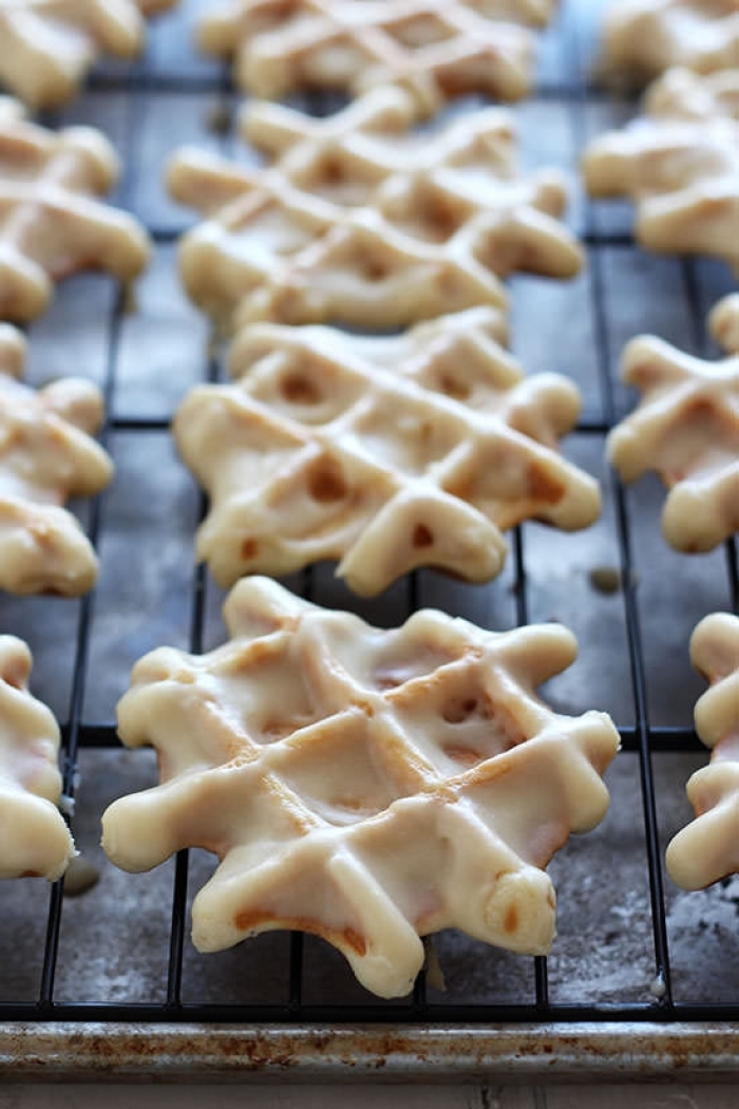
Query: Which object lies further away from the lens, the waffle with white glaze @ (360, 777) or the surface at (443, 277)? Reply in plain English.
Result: Depth comparison of the waffle with white glaze @ (360, 777) and the surface at (443, 277): the farther is the surface at (443, 277).
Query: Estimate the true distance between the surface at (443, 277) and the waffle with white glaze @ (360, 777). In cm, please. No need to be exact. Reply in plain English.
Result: The distance separating the surface at (443, 277) and the waffle with white glaze @ (360, 777) is roughly 12 cm.
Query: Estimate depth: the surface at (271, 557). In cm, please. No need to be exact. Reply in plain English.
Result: Judging by eye, the surface at (271, 557) is 44 cm from the camera.
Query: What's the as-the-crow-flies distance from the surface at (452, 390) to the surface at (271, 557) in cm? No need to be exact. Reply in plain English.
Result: The segment joining the surface at (452, 390) and the surface at (271, 557) has a length of 5 cm.
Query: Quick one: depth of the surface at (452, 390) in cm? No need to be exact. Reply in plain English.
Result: From where the picture was taken, the surface at (452, 390) is about 47 cm away.
